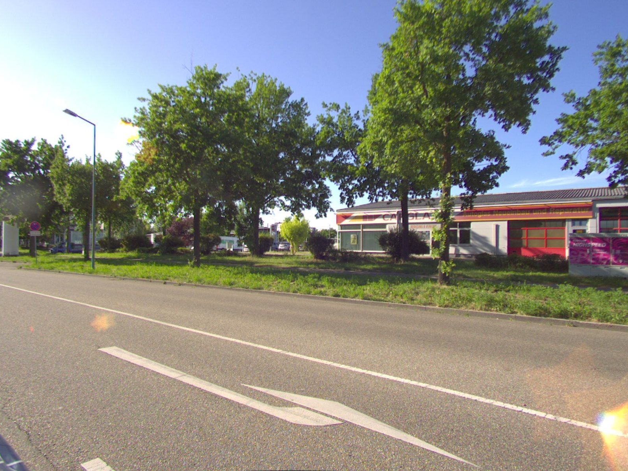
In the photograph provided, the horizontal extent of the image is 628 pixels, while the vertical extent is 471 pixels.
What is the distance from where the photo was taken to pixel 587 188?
32.7 meters

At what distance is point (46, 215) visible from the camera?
32.9 meters

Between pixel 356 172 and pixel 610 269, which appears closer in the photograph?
pixel 610 269

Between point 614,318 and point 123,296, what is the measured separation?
12.6 meters

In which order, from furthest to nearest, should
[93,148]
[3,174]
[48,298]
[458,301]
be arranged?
[3,174] > [93,148] > [48,298] > [458,301]

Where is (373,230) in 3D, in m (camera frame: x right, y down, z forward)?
(5.28, -0.45, 35.35)

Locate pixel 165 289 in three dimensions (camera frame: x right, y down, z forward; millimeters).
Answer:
(-5638, 1964, 14515)

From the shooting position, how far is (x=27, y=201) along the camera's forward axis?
31.7 m

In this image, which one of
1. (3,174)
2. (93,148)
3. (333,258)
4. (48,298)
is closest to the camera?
(48,298)

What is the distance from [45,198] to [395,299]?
39.4 metres

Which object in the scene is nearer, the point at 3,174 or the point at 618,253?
the point at 618,253

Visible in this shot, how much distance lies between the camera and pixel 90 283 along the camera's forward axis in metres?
16.4

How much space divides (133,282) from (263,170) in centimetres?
783

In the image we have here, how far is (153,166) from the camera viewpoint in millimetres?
15934

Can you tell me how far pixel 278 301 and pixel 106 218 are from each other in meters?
30.8

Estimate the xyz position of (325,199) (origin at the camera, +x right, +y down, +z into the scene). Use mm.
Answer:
(782, -2589, 28880)

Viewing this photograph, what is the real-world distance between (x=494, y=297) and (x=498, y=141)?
13.3 feet

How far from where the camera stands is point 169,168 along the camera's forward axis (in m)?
16.6

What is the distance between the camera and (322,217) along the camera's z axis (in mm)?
29756

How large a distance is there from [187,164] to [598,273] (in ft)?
55.5

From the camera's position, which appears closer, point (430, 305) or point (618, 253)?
point (430, 305)

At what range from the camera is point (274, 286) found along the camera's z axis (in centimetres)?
1355

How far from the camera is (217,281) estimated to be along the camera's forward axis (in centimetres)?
1494
